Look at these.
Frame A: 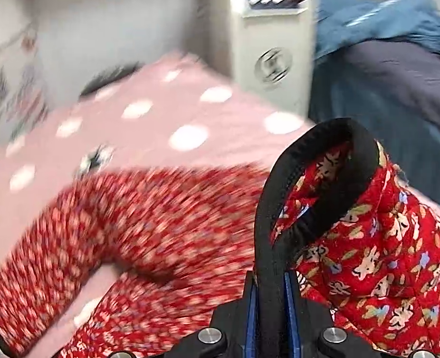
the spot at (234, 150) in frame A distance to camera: 54.5 centimetres
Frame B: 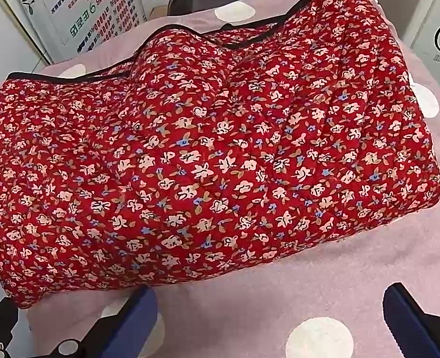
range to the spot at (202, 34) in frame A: 110.9 centimetres
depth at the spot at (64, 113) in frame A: 76.2 centimetres
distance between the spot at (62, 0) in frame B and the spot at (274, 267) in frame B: 86.2 centimetres
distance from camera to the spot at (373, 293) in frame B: 26.7 centimetres
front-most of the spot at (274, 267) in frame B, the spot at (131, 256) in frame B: the spot at (131, 256) in frame B
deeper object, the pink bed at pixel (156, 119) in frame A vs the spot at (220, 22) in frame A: the spot at (220, 22) in frame A
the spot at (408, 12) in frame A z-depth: 102.5 centimetres
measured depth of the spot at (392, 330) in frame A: 12.5 centimetres
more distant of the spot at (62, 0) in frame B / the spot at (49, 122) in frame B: the spot at (62, 0) in frame B
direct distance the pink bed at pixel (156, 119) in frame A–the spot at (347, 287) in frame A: 59.6 centimetres
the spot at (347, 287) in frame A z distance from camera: 13.3 centimetres
